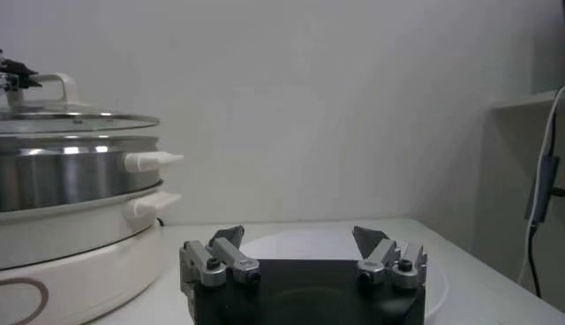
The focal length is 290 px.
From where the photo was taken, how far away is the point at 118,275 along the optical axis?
1.172 ft

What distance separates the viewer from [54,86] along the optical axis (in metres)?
0.71

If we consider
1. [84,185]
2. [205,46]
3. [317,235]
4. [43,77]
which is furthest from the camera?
[205,46]

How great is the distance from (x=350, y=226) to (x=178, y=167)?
1.473 feet

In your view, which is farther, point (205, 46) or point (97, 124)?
point (205, 46)

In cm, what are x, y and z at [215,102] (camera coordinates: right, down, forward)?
(-17.3, -15.2, 71.4)

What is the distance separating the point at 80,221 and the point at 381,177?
0.64m

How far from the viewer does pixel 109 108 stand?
2.342 feet

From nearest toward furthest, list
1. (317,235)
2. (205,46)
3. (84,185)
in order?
(84,185) → (317,235) → (205,46)

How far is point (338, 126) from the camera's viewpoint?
28.60 inches

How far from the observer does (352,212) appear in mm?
748

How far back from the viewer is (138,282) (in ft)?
1.27

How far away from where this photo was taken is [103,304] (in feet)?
1.13

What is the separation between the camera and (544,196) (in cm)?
55.3

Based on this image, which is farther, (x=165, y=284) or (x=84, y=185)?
(x=165, y=284)

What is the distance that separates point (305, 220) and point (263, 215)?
110 millimetres

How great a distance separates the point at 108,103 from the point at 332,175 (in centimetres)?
58.9

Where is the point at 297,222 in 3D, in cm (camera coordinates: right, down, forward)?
(2.9, 15.0, 74.4)

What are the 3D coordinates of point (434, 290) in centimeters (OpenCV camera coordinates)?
(18.1, 15.5, 34.9)

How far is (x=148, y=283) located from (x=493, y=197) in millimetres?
829

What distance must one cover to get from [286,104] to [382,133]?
0.25 m

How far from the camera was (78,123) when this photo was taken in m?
0.32

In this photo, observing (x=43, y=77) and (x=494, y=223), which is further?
(x=494, y=223)
